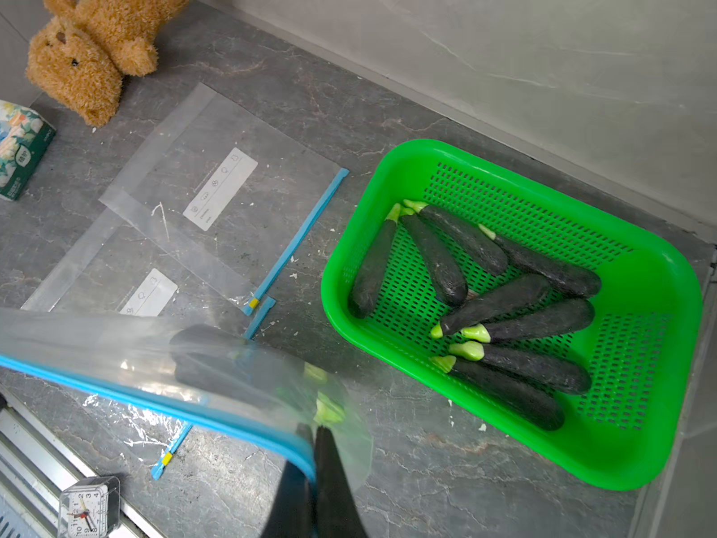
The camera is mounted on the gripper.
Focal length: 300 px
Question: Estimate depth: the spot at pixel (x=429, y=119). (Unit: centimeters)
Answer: 53.1 cm

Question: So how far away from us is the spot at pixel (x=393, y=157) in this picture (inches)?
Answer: 15.7 in

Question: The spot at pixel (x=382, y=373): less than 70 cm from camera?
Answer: yes

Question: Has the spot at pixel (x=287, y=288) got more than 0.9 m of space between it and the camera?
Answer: no

